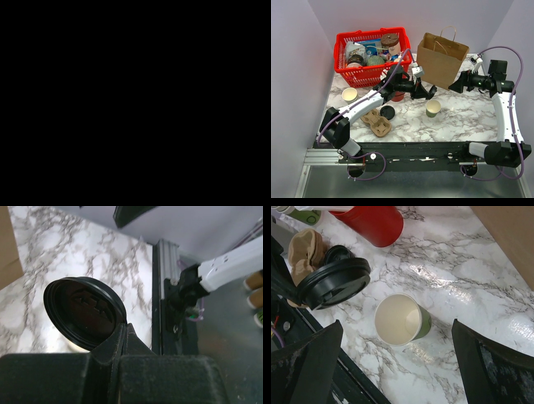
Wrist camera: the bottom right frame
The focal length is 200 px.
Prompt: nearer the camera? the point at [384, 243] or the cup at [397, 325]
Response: The cup at [397, 325] is closer.

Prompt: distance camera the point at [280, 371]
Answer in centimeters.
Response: Around 7.6 centimeters.

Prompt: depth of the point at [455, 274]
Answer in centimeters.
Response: 40.6 centimeters, roughly.

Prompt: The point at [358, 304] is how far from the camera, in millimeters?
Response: Roughly 506 millimeters from the viewpoint.

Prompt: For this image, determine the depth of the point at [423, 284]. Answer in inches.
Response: 17.1 inches.

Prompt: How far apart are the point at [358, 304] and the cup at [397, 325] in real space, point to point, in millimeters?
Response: Just about 144 millimeters.

